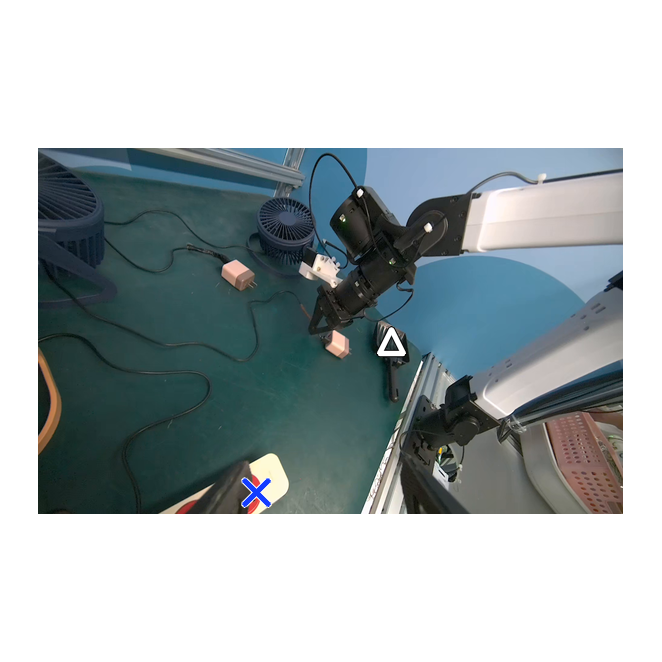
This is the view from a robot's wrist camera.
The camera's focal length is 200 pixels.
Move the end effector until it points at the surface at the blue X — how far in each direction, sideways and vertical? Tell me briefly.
Move the gripper 72 millimeters left and 136 millimeters down.
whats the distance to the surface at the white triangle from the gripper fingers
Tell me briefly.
Something like 440 millimeters.
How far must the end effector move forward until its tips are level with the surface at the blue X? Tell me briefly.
About 62 millimeters, forward only.
